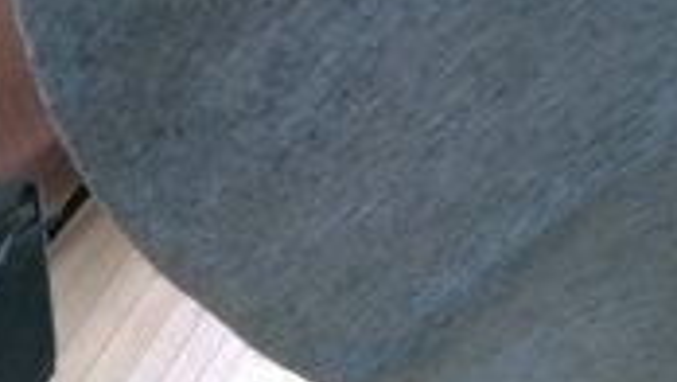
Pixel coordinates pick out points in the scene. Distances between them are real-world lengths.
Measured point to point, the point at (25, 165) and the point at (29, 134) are 1.4 centimeters apart.
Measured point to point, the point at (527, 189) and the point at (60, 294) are 17.2 centimeters apart.
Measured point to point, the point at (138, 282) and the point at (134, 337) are 1.7 centimeters apart.
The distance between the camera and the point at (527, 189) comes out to 12.1 centimeters.
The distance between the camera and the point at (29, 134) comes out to 23.7 centimeters.
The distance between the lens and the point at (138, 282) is 25.1 centimeters.
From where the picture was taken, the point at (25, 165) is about 24.7 centimeters away.
